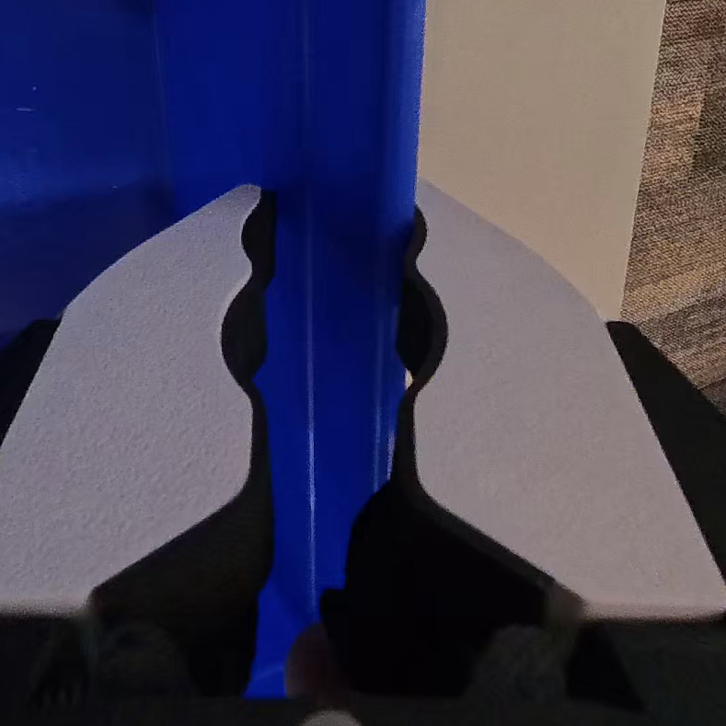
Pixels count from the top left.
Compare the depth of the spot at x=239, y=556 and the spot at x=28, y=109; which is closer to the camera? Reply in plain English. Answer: Of the spot at x=239, y=556 and the spot at x=28, y=109, the one in front from the camera's view is the spot at x=239, y=556.
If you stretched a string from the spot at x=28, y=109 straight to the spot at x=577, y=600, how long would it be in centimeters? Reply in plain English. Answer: The straight-line distance between the spot at x=28, y=109 and the spot at x=577, y=600 is 16.1 centimetres.
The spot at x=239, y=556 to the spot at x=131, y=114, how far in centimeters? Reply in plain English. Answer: The spot at x=131, y=114 lies at a distance from the spot at x=239, y=556 of about 13.7 centimetres.
